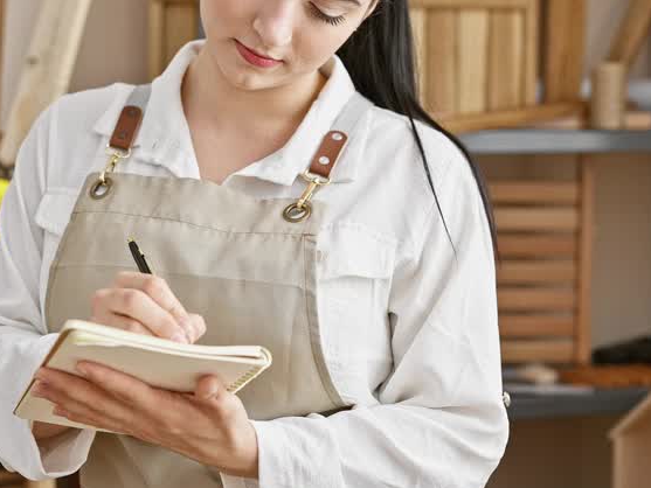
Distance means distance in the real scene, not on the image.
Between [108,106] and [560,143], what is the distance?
1270mm

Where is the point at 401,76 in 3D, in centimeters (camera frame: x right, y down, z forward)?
(8, -18, 150)

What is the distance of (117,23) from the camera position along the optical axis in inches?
107

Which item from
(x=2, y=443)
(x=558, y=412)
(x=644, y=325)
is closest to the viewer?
(x=2, y=443)

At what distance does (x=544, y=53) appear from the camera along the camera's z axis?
9.46 feet

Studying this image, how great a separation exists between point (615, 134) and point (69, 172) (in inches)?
55.5

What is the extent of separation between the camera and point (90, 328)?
1.02 metres

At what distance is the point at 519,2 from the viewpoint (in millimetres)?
2609

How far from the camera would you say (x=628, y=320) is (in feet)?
9.91

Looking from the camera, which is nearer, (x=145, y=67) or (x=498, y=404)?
(x=498, y=404)

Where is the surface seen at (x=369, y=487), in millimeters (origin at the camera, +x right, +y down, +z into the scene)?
(42, 230, 1305)

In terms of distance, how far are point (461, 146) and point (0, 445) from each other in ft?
1.84

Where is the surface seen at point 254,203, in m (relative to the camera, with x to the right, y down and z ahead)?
(-0.07, -0.04, 1.37)

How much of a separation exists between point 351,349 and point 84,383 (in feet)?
0.95

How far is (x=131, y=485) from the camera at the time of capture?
4.46ft

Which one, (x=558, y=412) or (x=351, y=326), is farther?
(x=558, y=412)

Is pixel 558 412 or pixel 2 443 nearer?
pixel 2 443

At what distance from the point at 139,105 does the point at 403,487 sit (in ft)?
1.57

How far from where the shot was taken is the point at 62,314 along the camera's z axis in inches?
53.5

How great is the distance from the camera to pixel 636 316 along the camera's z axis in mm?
3021

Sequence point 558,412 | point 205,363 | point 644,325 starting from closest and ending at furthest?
point 205,363 → point 558,412 → point 644,325

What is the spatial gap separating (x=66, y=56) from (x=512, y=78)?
0.85 m

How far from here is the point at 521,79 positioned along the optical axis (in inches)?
104
